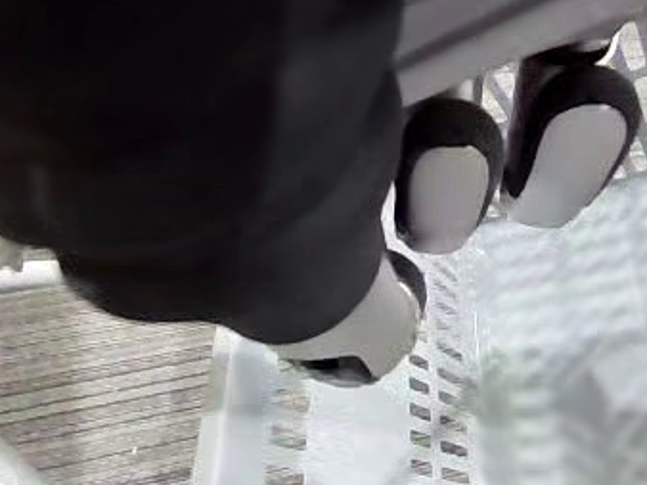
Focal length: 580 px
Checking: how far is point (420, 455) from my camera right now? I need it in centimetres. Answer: 28.7 cm
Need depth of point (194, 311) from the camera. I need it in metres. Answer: 0.081 m
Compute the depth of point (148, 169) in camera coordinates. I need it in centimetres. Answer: 6.2 cm
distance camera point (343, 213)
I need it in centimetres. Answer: 7.5 cm
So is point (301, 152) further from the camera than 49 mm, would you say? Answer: yep
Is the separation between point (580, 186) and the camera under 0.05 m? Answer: nope
